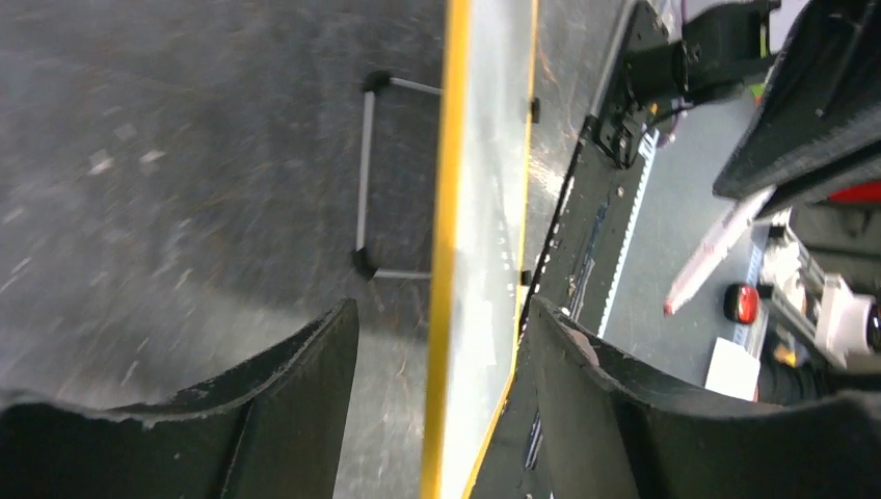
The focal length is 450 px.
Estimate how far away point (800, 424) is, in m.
0.036
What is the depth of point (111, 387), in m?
0.257
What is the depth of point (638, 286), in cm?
55.9
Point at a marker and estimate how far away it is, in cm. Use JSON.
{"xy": [732, 224], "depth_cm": 17.5}
